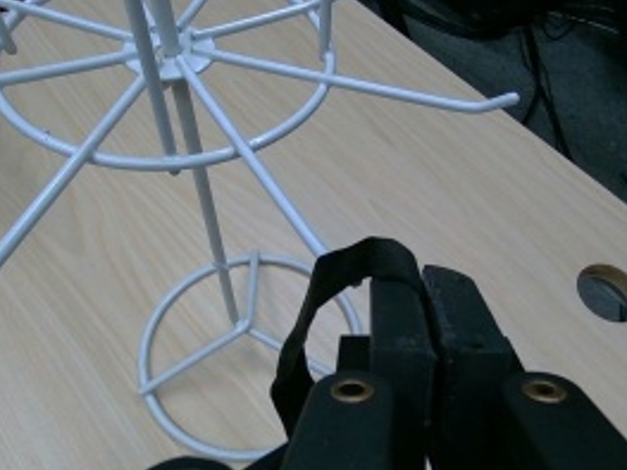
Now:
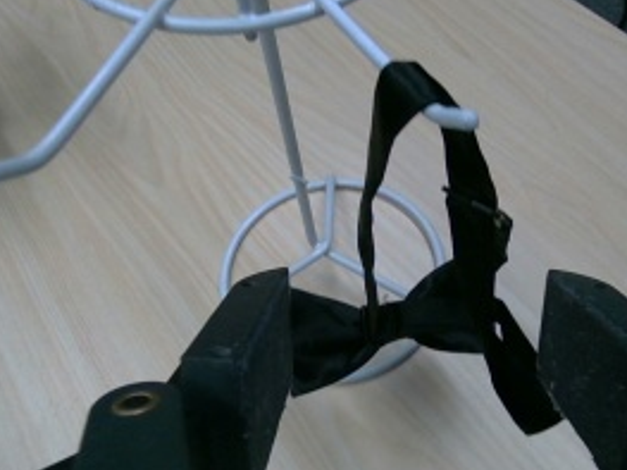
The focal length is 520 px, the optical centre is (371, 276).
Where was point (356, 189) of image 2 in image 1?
[279, 267]
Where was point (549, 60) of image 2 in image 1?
[461, 150]
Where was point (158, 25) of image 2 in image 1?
[89, 160]
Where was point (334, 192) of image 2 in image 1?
[258, 267]
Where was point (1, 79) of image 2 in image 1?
out of view
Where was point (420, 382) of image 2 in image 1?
hidden
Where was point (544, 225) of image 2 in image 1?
hidden
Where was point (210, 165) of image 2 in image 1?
[134, 236]
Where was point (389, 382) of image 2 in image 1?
hidden
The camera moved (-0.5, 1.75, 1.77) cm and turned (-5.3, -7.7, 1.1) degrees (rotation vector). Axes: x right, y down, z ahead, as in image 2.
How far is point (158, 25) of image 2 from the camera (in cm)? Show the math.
Same point in image 1: (89, 160)
Lens distortion: small
Without the rotation = (89, 160) rotated by (5.3, 7.7, -1.1) degrees = (166, 122)
Disparity in y = 122 − 25 = 97 px
Pixels from centre = 122 − 276 = -154 px
Depth = (focal length × move down − pixels from centre × move ahead) ÷ disparity = (520 × 1.75 − (-154) × 1.77) ÷ 97 = (910 − (-272.58)) ÷ 97 = 1182.58 ÷ 97 = 12.2 cm
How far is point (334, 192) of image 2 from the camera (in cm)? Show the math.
Same point in image 1: (258, 267)
Lens distortion: small
Without the rotation = (258, 267) rotated by (5.3, 7.7, -1.1) degrees = (329, 221)
Disparity in y = 221 − 192 = 29 px
Pixels from centre = 221 − 276 = -55 px
Depth = (focal length × move down − pixels from centre × move ahead) ÷ disparity = (520 × 1.75 − (-55) × 1.77) ÷ 29 = (910 − (-97.35)) ÷ 29 = 1007.35 ÷ 29 = 34.7 cm
